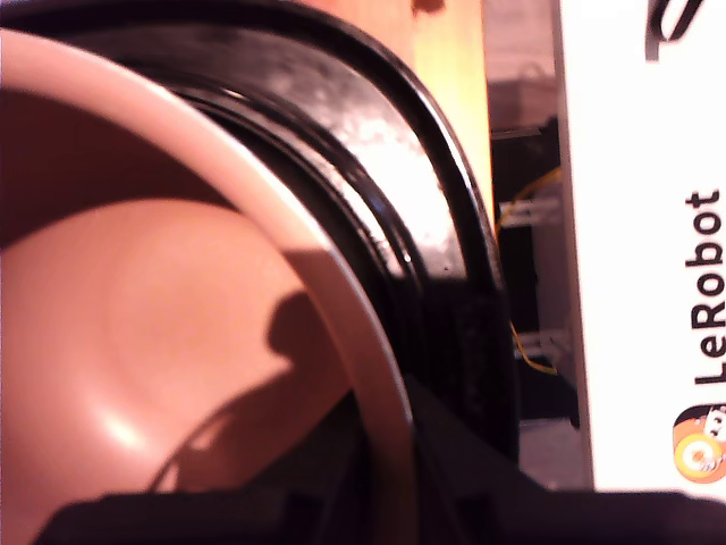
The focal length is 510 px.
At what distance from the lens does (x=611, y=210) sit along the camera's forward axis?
0.771ft

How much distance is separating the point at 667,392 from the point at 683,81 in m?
0.143

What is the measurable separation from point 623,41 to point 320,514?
234 mm

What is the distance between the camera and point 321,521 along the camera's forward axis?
7.4 centimetres

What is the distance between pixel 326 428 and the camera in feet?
0.331

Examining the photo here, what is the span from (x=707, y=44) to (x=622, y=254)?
9.8 centimetres

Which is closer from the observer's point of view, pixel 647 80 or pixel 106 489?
pixel 106 489

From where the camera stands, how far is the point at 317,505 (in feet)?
0.242

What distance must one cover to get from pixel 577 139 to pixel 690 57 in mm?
59

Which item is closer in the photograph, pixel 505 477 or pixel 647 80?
pixel 505 477

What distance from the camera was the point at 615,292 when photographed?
9.49 inches

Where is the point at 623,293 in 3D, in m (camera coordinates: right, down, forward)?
(0.120, 0.011, 0.241)

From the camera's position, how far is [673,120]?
229 mm

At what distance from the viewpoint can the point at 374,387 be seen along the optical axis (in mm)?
98

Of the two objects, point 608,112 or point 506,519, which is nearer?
point 506,519

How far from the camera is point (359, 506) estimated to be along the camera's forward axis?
0.101 m

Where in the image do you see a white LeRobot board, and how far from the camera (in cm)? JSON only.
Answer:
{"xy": [647, 227], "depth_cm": 23.7}

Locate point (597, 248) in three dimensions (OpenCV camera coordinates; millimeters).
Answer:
(106, -10, 237)
